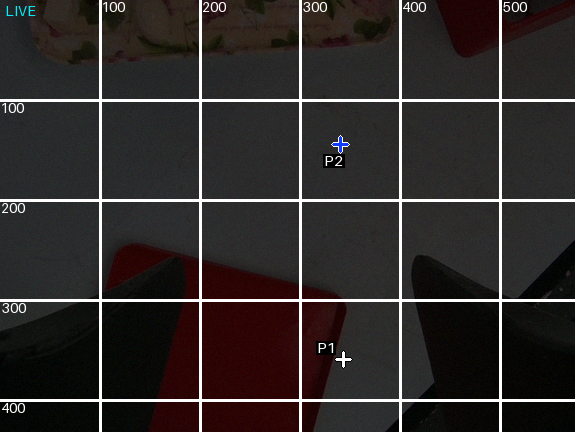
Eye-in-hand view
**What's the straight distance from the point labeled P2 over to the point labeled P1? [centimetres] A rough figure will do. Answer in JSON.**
{"result_cm": 19}

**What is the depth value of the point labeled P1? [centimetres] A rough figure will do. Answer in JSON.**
{"result_cm": 35}

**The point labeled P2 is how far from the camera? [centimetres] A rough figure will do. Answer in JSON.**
{"result_cm": 35}

